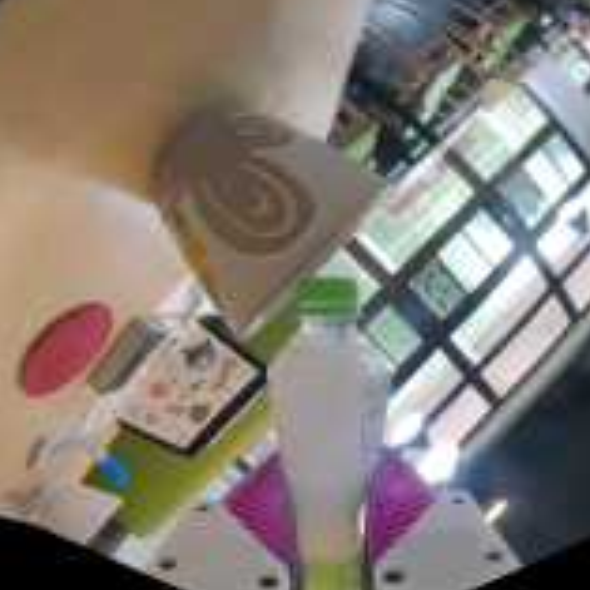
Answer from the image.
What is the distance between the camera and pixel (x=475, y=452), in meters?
Roughly 2.633 meters from the viewpoint.

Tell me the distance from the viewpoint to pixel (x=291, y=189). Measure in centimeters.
11.9 centimeters, roughly.

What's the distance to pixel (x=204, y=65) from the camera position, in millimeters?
Close to 111 millimeters.

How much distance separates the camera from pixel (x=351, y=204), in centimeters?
Pixel (x=351, y=204) sits about 11.6 centimeters away.

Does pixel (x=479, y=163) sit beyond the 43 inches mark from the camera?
Yes.

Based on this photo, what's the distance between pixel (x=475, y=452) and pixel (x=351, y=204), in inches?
Straight line: 135.9 inches.

